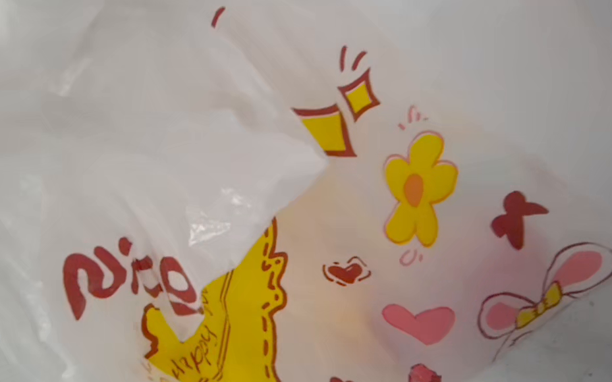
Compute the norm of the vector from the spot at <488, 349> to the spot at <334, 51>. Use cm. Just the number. 14.6
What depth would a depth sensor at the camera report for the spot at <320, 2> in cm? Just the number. 12.8
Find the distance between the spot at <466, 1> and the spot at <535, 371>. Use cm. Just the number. 17.9
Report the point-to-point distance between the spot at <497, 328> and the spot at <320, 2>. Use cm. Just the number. 14.7
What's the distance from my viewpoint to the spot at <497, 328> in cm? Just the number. 20.7
